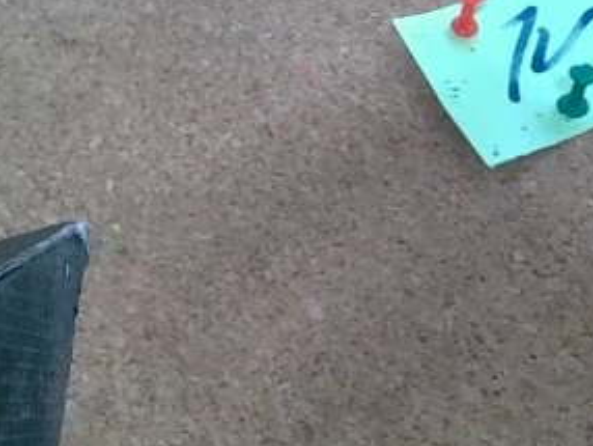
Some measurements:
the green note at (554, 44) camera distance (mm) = 214
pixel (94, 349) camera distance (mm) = 186
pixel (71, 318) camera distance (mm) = 94
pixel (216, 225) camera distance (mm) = 198
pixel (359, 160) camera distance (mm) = 203
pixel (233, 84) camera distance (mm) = 216
